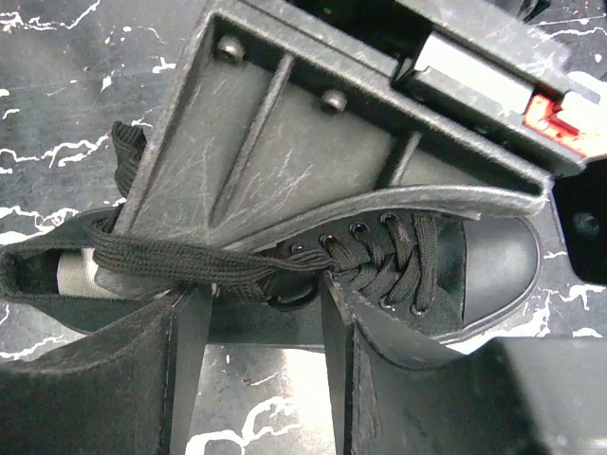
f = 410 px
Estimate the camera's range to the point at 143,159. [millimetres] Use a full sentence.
The distance between the lens and the point at 143,159 is 104 millimetres.
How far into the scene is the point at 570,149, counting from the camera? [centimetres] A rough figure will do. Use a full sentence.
The point at 570,149 is at a depth of 10 centimetres.
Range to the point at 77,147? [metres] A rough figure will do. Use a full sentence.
The camera sees the point at 77,147 at a depth of 0.22 metres.
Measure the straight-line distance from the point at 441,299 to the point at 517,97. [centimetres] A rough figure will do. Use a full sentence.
In the real scene, the point at 441,299 and the point at 517,97 are separated by 12 centimetres, point to point.
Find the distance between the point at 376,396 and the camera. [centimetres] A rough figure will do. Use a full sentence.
The camera is separated from the point at 376,396 by 6 centimetres.
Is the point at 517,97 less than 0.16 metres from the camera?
Yes
